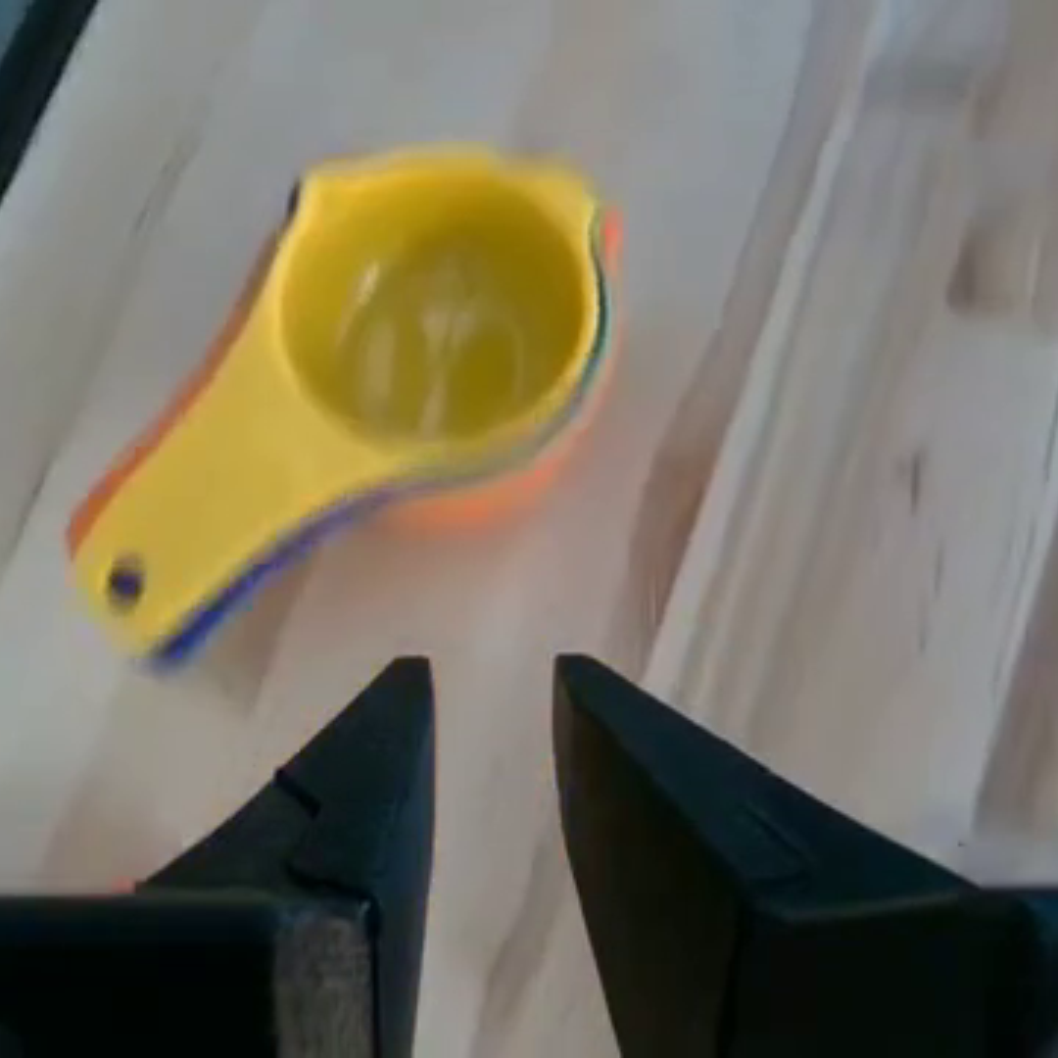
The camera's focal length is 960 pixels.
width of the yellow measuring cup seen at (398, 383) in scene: 4.8in
